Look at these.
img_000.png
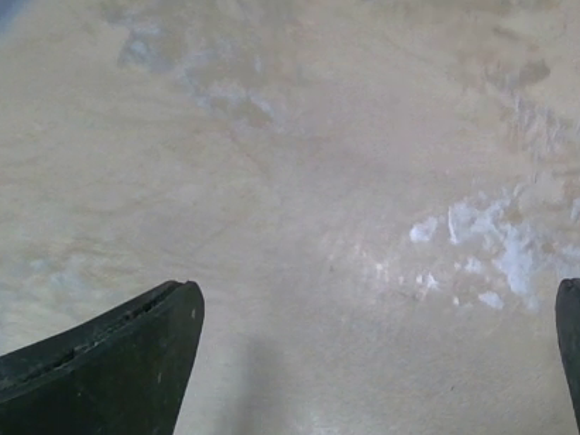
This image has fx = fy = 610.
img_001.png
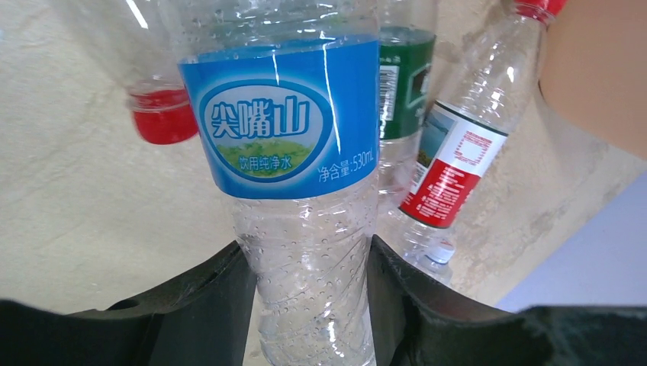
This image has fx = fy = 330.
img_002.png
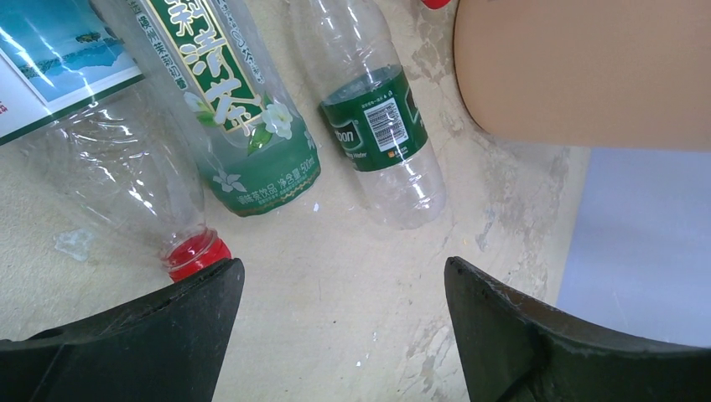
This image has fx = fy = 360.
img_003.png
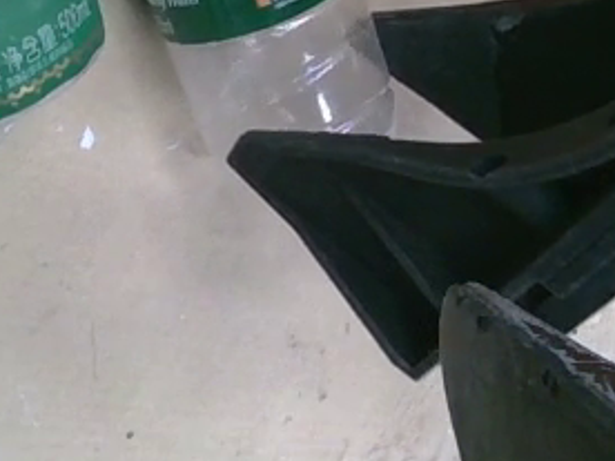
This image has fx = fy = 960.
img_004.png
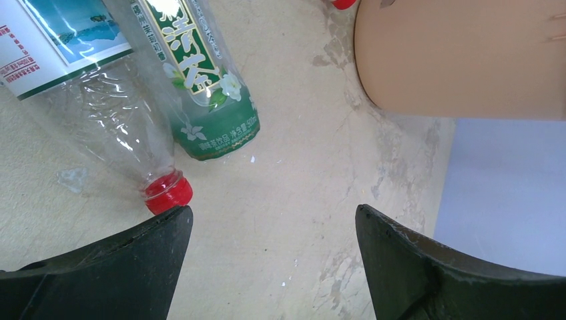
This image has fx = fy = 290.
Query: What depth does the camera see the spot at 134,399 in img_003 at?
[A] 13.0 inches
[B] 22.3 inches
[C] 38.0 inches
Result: A
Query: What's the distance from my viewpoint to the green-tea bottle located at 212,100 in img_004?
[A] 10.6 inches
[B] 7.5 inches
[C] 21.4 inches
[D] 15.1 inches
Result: B
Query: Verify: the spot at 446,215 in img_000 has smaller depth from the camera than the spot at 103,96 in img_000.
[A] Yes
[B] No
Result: A
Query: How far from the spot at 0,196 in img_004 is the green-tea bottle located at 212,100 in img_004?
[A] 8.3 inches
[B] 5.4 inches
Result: B
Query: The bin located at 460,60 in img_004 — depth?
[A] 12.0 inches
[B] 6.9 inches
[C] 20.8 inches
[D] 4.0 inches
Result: A
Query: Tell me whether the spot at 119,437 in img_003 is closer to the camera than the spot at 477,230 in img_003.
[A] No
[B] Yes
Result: A
